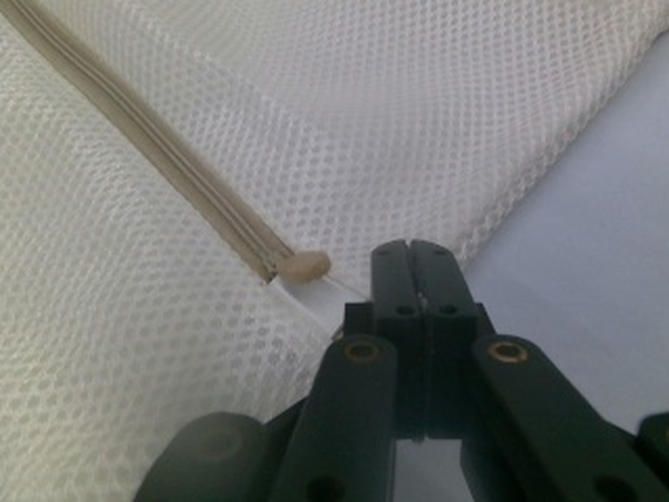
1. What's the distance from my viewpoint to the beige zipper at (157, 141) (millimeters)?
169 mm
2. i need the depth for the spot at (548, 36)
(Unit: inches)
7 in
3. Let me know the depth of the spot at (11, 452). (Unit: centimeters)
10 cm
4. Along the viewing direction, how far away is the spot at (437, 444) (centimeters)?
10 cm
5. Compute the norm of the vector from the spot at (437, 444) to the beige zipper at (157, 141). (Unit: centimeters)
14 cm
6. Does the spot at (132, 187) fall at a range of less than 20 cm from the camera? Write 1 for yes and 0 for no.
1
